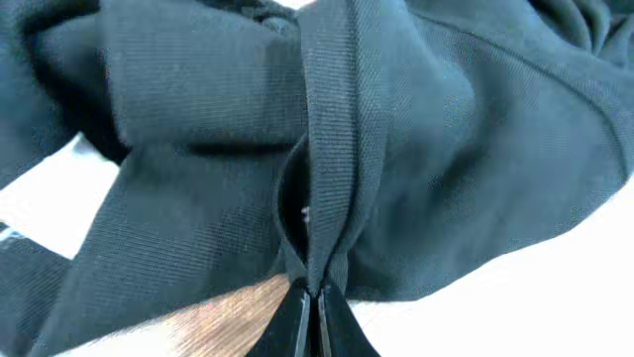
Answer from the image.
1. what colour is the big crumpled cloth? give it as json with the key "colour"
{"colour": "dark blue-grey"}
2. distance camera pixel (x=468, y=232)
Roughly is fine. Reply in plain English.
Looking through the camera, pixel (x=468, y=232) is about 12 cm away.
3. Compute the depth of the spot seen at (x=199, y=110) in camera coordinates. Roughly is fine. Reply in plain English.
The z-distance from the camera to the spot seen at (x=199, y=110) is 9 cm.
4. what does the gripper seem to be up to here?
it looks like it's handling a piece of cloth, maybe to lift, move or fold it.
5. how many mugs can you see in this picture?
there are no mugs in view.
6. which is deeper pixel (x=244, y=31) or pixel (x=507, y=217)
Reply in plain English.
Of pixel (x=244, y=31) and pixel (x=507, y=217), the more remote from the camera is pixel (x=507, y=217).
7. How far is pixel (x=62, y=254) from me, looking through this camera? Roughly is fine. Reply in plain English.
Looking through the camera, pixel (x=62, y=254) is about 9 cm away.
